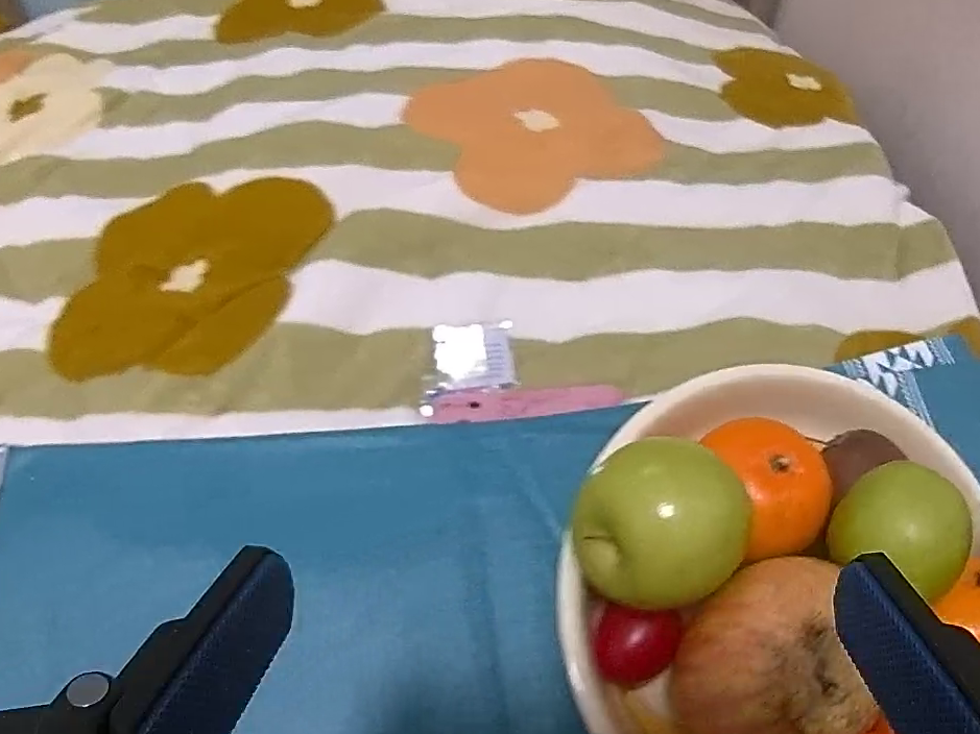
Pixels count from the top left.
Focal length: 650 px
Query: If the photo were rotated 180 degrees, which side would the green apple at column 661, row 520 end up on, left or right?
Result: left
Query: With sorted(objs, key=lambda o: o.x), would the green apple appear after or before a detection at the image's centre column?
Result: after
